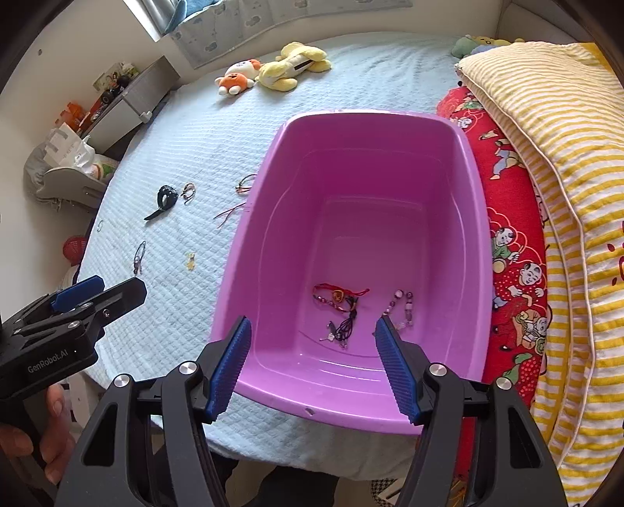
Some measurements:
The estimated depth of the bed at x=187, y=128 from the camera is 28 in.
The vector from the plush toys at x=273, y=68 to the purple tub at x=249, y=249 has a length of 26 in.
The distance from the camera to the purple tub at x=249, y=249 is 10 in.
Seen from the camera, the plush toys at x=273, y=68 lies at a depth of 22 in.
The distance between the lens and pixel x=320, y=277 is 16 in.
